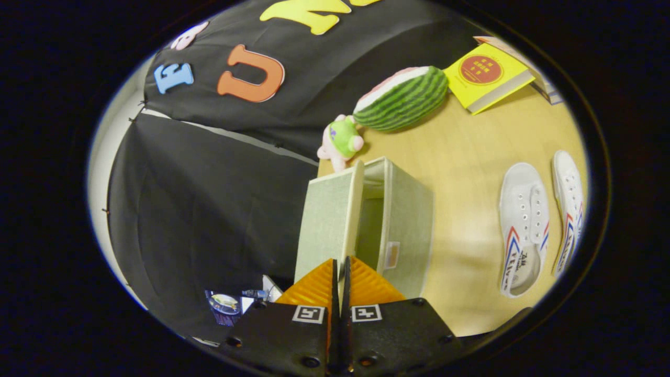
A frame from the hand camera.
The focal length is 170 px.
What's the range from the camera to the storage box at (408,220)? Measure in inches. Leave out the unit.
9.1

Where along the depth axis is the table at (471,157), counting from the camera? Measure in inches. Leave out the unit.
10.2

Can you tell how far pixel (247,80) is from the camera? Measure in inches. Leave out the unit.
18.5

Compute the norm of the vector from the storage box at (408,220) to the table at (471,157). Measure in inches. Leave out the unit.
8.3

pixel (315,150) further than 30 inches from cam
yes

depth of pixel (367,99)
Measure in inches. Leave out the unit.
14.2

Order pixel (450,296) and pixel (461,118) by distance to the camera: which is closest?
pixel (450,296)

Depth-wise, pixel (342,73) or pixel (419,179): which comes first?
pixel (419,179)

